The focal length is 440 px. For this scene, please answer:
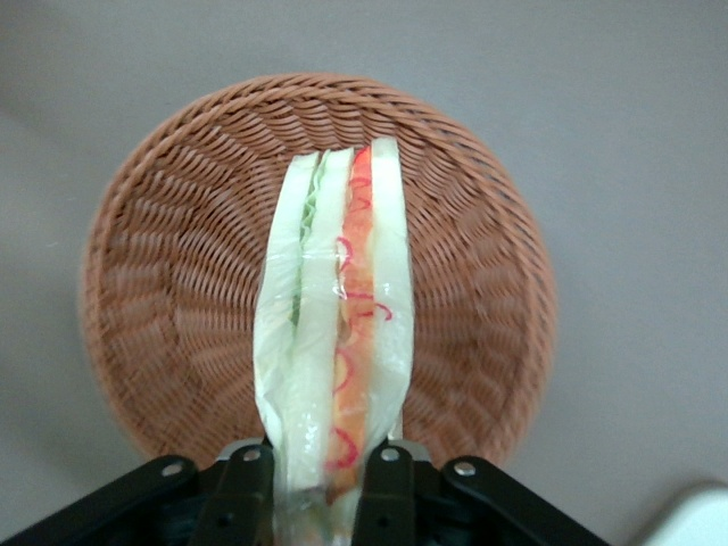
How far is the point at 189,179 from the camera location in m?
0.284

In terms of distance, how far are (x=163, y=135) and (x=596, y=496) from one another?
388mm

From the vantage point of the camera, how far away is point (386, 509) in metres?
0.089

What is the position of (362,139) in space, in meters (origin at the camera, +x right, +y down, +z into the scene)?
(-0.003, -0.087, 0.274)

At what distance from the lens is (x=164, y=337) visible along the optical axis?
31.7cm

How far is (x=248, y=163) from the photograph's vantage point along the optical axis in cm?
29.3

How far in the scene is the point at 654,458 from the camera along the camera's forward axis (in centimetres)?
31.9

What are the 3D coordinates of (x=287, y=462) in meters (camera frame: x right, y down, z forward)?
(-0.022, 0.051, 0.122)

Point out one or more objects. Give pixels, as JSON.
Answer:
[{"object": "clear-wrapped triangular sandwich", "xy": [333, 341]}]

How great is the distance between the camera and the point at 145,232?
28.8 centimetres

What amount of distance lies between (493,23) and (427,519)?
291mm

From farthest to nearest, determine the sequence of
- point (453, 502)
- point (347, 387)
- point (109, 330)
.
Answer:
point (109, 330) > point (347, 387) > point (453, 502)

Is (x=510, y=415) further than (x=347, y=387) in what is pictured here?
Yes

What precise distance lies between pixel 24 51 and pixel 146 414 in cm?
26.9

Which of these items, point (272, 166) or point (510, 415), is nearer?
point (510, 415)

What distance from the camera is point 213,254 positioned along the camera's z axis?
309 millimetres

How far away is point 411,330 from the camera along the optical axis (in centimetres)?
13.6
